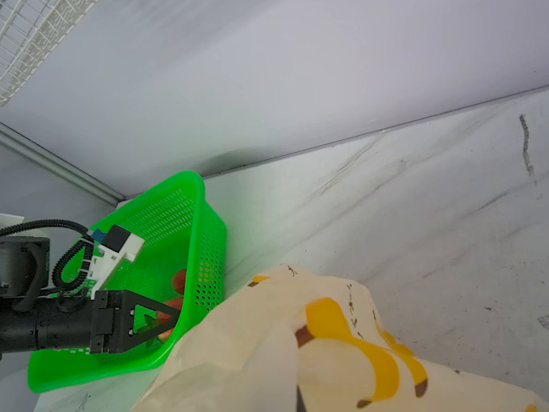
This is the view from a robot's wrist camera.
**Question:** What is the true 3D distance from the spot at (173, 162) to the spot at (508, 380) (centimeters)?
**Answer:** Around 59.9 cm.

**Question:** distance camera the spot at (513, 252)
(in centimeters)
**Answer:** Around 27.4 cm.

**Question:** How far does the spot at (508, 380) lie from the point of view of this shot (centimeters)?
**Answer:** Around 23.5 cm.

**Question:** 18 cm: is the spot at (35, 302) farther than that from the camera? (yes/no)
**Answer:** Yes.

